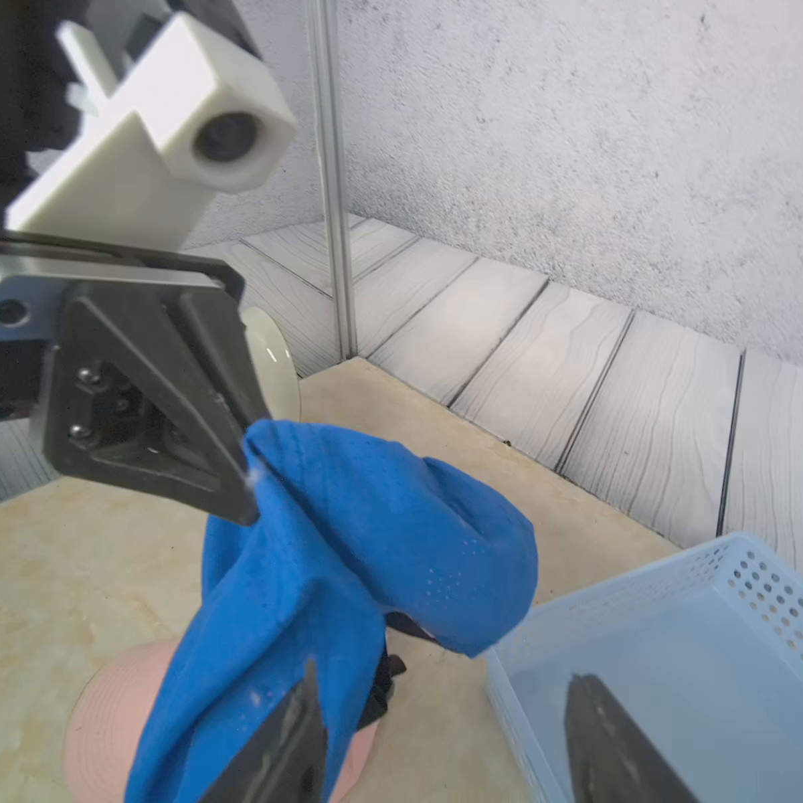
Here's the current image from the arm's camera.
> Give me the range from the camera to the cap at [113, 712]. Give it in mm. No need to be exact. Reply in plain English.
That's 386 mm.
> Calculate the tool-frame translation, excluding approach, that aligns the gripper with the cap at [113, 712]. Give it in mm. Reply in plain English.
It's 291 mm left and 288 mm down in the gripper's frame.
